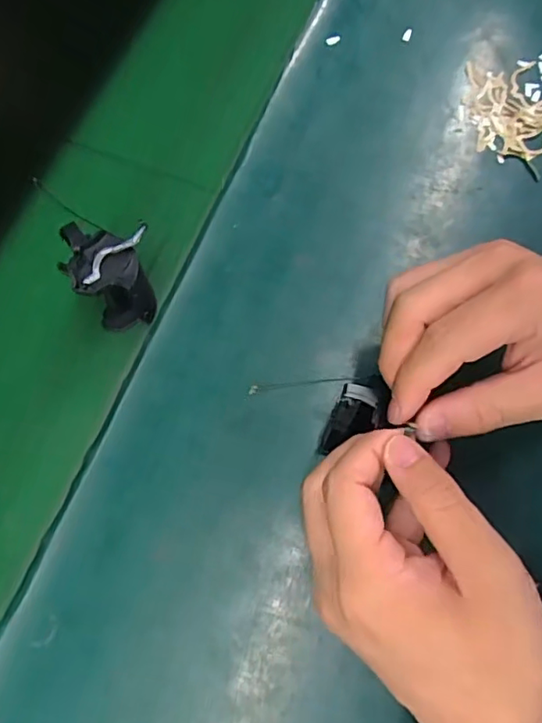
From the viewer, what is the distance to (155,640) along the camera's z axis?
328 millimetres

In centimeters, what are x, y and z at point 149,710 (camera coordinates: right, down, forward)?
(-6.3, 18.0, 32.1)

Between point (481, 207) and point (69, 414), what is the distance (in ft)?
1.010

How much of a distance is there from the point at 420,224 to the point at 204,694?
0.313m

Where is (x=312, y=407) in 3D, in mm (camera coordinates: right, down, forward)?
(26, 25, 358)

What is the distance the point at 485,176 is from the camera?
1.254 ft

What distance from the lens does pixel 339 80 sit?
0.407m

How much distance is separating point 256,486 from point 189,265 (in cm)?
15.0

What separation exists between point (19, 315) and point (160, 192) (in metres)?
0.130

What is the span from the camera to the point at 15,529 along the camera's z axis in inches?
13.60

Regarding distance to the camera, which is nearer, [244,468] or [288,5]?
[244,468]

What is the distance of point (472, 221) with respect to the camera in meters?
0.375

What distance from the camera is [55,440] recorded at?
1.176ft

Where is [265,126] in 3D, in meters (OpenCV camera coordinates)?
(-0.004, -0.177, 0.399)

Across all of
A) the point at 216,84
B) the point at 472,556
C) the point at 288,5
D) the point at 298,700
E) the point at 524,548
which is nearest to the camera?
the point at 472,556

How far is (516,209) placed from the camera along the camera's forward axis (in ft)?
1.221

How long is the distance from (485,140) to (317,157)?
124 mm

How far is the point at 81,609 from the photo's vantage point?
333 millimetres

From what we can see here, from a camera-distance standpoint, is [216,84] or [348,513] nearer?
[348,513]

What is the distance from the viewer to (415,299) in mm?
261

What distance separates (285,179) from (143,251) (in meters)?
0.112

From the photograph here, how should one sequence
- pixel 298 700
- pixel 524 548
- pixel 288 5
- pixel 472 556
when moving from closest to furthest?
pixel 472 556, pixel 298 700, pixel 524 548, pixel 288 5

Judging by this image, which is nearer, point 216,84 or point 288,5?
point 288,5
